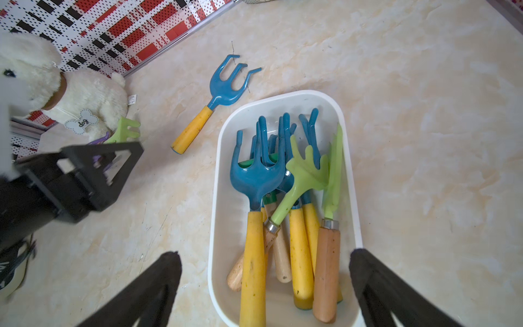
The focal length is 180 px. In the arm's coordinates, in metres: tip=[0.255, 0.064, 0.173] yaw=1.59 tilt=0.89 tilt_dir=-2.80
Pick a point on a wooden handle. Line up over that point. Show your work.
Wooden handle: pixel (327, 259)
Where the gripper would land: (306, 249)
Offset right in the picture ≈ 0.023 m
Offset up in the picture ≈ -0.007 m
Picture right, in the arm's axes = (cos(yaw), sin(yaw)) = (cos(1.59), sin(1.59)) = (-0.019, 1.000)
Picture up, in the arm's axes = (-sin(yaw), cos(yaw)) = (-1.000, -0.019)
Move = offset right * picture right + offset up * picture up = 0.023 * (-0.019, 1.000) + (-0.007) * (-1.000, -0.019) = (0.007, 0.023) m
Goal = tip + move = (0.255, 0.064) + (0.007, 0.023) = (0.262, 0.087) m
Distance to move = sqrt(0.007^2 + 0.023^2) = 0.024 m
Already lined up (within 0.02 m)? 0.024 >= 0.02, so no
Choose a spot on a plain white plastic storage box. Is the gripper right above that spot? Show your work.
Plain white plastic storage box: pixel (298, 102)
Where the gripper would land: (306, 249)
Offset right in the picture ≈ 0.007 m (measured in the arm's xy plane; from this camera angle, the point appears left of the landing spot)
Offset up in the picture ≈ 0.167 m
Picture right, in the arm's axes = (cos(yaw), sin(yaw)) = (cos(1.59), sin(1.59)) = (-0.019, 1.000)
Picture up, in the arm's axes = (-sin(yaw), cos(yaw)) = (-1.000, -0.019)
Move = offset right * picture right + offset up * picture up = 0.007 * (-0.019, 1.000) + 0.167 * (-1.000, -0.019) = (-0.167, 0.004) m
Goal = tip + move = (0.255, 0.064) + (-0.167, 0.004) = (0.088, 0.068) m
Distance to move = sqrt((-0.167)^2 + 0.004^2) = 0.167 m
Lined up (within 0.02 m)? 0.167 >= 0.02, so no
